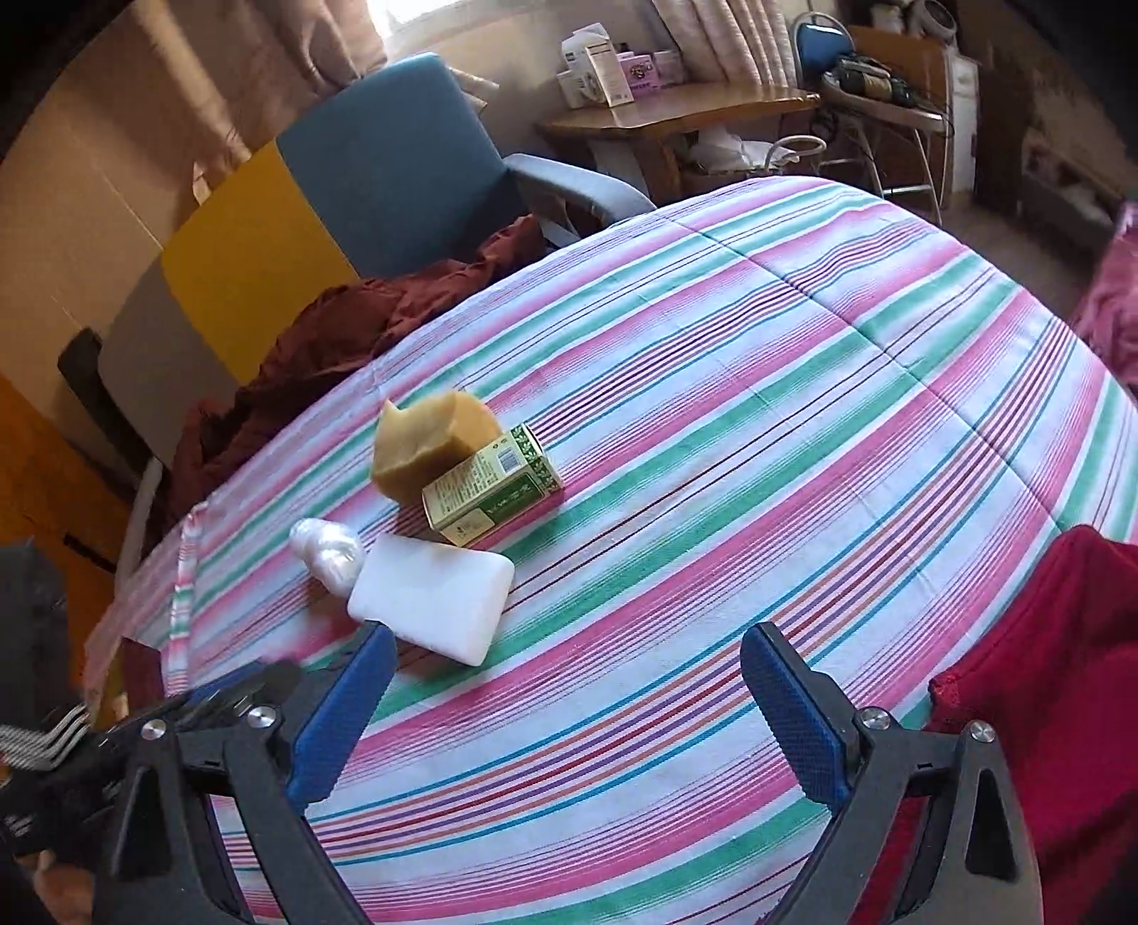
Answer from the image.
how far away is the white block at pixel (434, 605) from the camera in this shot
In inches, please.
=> approximately 8.4 in
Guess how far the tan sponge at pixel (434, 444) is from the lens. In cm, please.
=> approximately 23.2 cm
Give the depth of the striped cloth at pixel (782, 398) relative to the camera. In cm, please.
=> approximately 22.5 cm
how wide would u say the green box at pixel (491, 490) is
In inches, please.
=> approximately 1.6 in
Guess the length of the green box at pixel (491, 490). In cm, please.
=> approximately 7.2 cm
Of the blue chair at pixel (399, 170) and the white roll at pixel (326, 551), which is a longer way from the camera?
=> the blue chair
